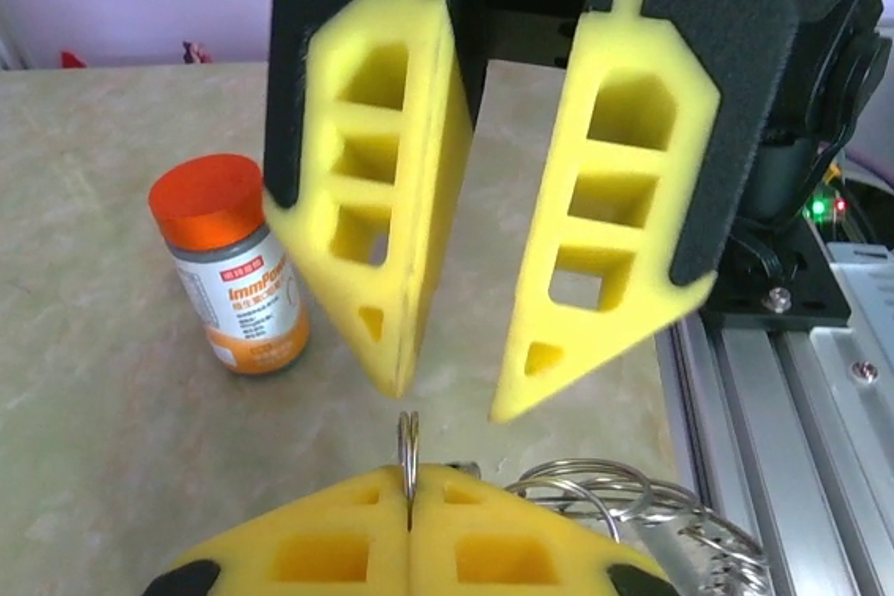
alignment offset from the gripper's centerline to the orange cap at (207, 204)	0.089 m left / 0.036 m down.
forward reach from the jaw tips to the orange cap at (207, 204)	0.176 m.
